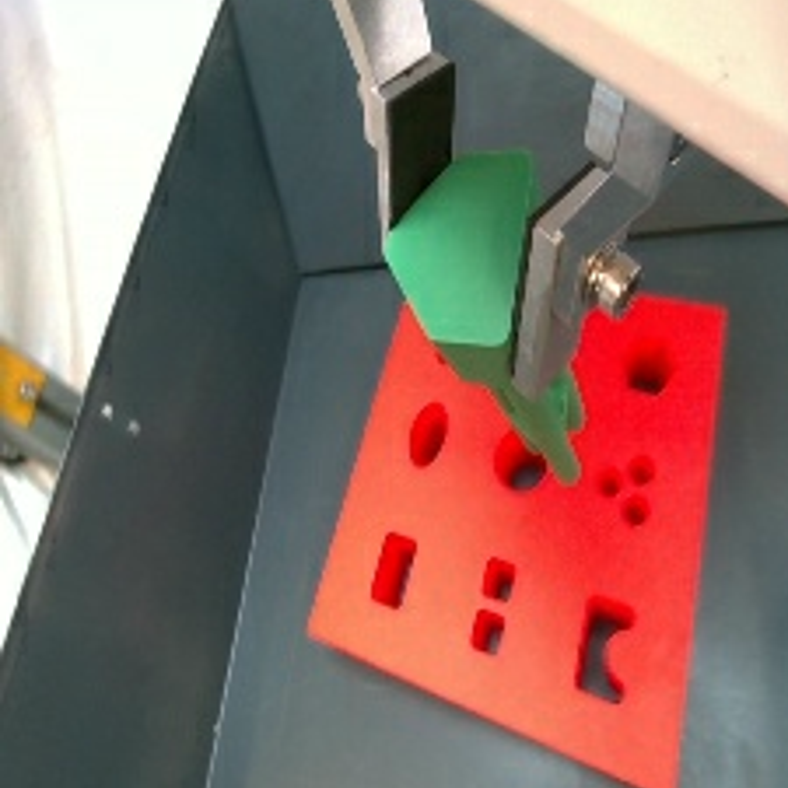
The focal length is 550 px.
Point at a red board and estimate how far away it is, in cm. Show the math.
Position in the image: (548, 614)
Endpoints: (346, 513), (698, 552)
Span in pixels = sqrt((698 - 346)^2 + (552 - 513)^2) = 354 px
Physical span ≈ 22.7 cm
Depth = focal length * physical span / span in pixels = 550 * 22.7 / 354 = 35.3 cm
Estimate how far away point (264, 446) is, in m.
0.483
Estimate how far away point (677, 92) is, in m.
0.067
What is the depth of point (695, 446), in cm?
33.8
